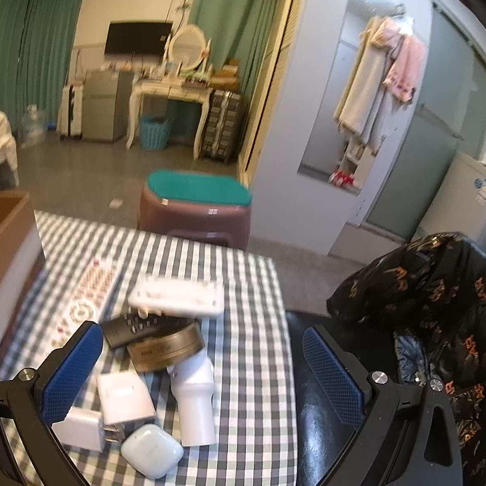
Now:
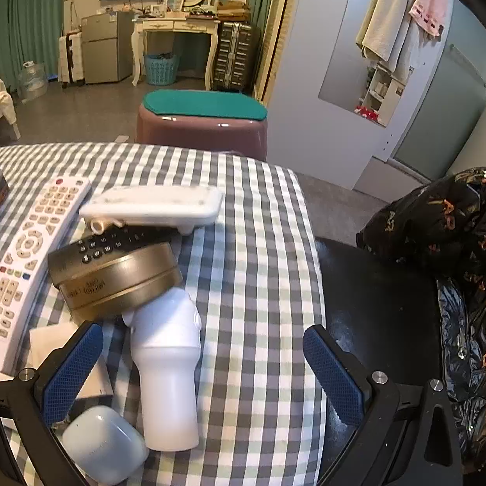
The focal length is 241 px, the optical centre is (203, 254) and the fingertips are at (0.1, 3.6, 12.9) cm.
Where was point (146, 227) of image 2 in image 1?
[177, 317]
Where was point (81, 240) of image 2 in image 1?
[124, 315]
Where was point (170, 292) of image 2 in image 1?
[197, 352]
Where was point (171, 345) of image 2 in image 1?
[199, 382]
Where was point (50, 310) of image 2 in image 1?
[103, 363]
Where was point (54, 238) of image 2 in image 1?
[101, 311]
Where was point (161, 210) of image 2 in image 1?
[188, 307]
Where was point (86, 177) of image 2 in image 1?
[116, 262]
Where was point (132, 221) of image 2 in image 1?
[168, 313]
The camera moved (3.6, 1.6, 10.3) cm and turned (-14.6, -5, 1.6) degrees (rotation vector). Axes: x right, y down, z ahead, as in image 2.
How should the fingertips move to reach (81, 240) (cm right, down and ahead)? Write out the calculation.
Same point in image 1: (124, 315)
Lens distortion: too large to triangulate
Depth ≈ 18.4 cm
Right of the camera ≈ -10.3 cm
Down from the camera ≈ -1.2 cm
From the fingertips = (right, down, depth) - fingertips = (-10.3, -1.2, 18.4) - (0.1, 3.6, 12.9) = (-10.4, -4.8, 5.5) cm
Between the fingers? no
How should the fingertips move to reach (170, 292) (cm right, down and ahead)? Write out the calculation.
Same point in image 1: (197, 352)
Lens distortion: small
With the camera's turn undone = (197, 352) rotated by (14.6, 5, -1.6) degrees = (220, 286)
Shift in x = 220 - 170 = 50 px
Pixels from centre = 220 - 203 = 17 px
Depth = (focal length · move right - pixels from centre · move ahead) / shift = (241 · 3.6 - 17 · 10.3) / 50 = (867.6 - 175.1) / 50 = 692.5 / 50 = 13.8 cm
Right of the camera = (x - centre x) · depth / focal length = (170 - 203) · 13.8 / 241 = -1.9 cm
Down from the camera = (y - centre y) · depth / focal length = (292 - 254) · 13.8 / 241 = 2.2 cm
From the fingertips = (right, down, depth) - fingertips = (-1.9, 2.2, 13.8) - (0.1, 3.6, 12.9) = (-2.0, -1.4, 0.9) cm
Between the fingers? maybe
